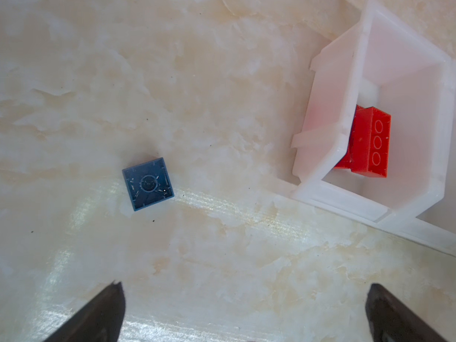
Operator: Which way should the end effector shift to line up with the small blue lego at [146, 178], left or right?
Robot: Left.
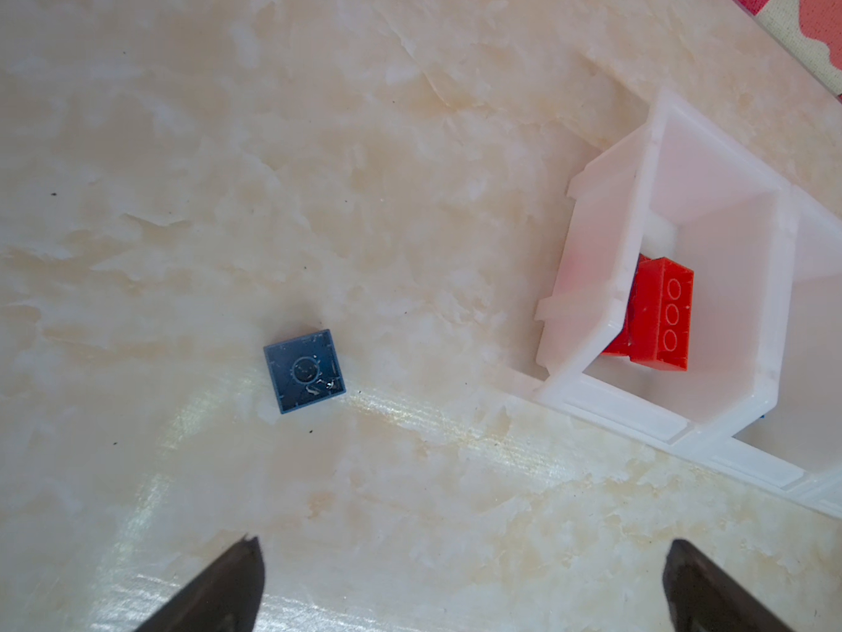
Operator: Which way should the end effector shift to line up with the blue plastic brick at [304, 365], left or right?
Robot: Left.
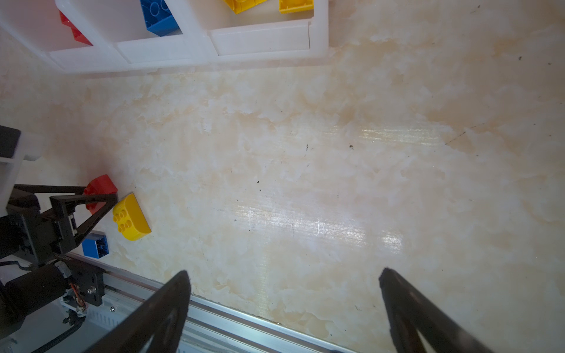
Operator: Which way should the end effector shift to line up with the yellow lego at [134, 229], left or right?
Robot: Left.
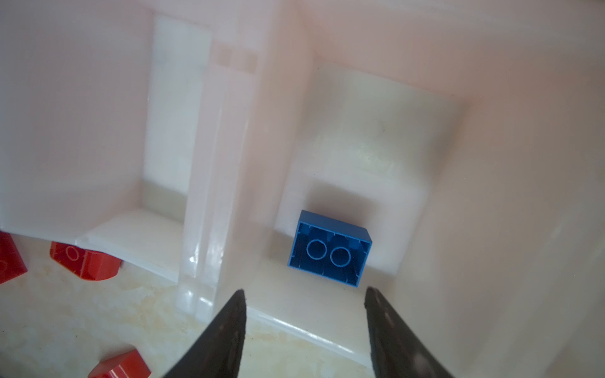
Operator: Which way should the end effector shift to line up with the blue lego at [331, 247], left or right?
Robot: Right.
